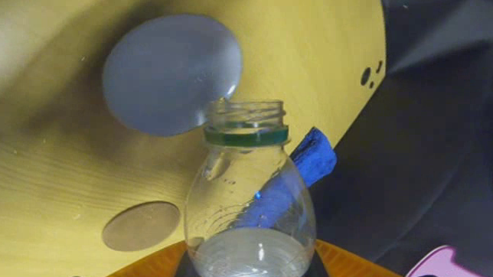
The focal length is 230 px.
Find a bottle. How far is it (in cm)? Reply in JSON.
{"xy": [247, 205], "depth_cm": 9.6}
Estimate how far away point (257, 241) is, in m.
0.098
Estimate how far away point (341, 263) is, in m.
0.107
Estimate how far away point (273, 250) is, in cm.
9.9
